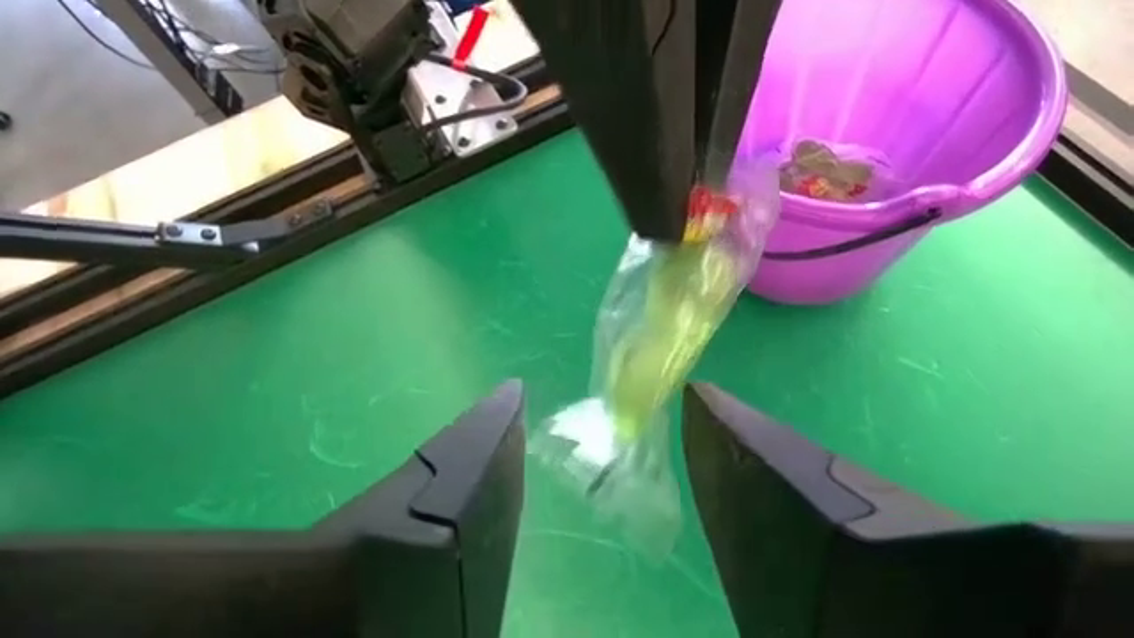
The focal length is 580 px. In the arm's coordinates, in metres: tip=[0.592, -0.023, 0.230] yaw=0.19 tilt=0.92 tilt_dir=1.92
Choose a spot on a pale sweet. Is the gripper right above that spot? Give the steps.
Pale sweet: pixel (665, 337)
Going straight down, the gripper lands at: (669, 570)
Gap right in the picture ≈ 0.011 m
Gap up in the picture ≈ 0.014 m
Picture right, in the arm's axes = (cos(yaw), sin(yaw)) = (cos(0.19), sin(0.19)) = (0.982, 0.189)
Picture up, in the arm's axes = (-sin(yaw), cos(yaw)) = (-0.189, 0.982)
Move = gap right * picture right + gap up * picture up = 0.011 * (0.982, 0.189) + 0.014 * (-0.189, 0.982) = (0.008, 0.016) m
New position = tip + move = (0.592, -0.023) + (0.008, 0.016) = (0.600, -0.007) m
Distance to move = sqrt(0.008^2 + 0.016^2) = 0.018 m
Lined up (within 0.02 m)? 0.018 < 0.02, so yes
